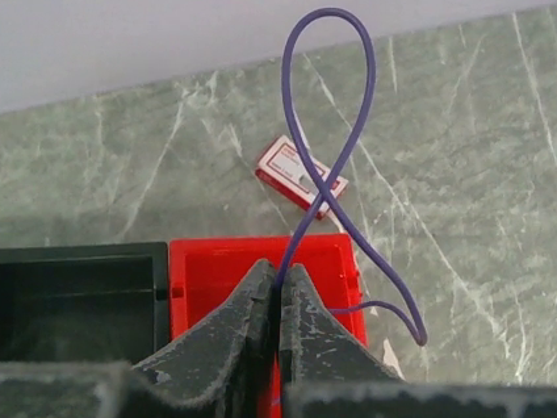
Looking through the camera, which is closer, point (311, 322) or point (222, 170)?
point (311, 322)

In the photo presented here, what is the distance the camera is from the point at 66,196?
451 millimetres

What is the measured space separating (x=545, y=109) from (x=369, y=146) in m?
0.192

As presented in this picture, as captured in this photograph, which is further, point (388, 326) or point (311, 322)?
point (388, 326)

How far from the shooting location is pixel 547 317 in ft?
1.513

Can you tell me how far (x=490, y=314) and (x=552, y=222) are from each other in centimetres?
11.2

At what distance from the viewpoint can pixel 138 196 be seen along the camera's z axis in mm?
458

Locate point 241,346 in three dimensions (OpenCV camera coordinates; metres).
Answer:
(-0.006, 0.022, 0.090)

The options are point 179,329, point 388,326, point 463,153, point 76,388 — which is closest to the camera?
point 76,388

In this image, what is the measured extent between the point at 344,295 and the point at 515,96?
308 mm

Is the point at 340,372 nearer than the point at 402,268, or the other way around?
the point at 340,372

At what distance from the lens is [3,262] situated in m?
0.344

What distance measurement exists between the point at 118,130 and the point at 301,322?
0.411 m

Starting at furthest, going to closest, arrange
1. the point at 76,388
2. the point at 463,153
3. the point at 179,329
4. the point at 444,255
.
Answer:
1. the point at 463,153
2. the point at 444,255
3. the point at 179,329
4. the point at 76,388

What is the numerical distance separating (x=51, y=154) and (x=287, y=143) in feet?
0.623

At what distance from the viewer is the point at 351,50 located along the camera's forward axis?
0.543 m

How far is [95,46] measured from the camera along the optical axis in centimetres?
44.7

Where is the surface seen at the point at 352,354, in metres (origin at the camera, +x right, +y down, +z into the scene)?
(0.012, 0.022, 0.087)

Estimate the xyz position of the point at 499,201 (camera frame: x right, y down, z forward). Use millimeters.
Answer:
(199, -6, 498)

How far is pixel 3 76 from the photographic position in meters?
0.441

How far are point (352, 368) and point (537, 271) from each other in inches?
17.77

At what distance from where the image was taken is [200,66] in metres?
0.508

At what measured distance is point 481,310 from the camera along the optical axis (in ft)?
1.496
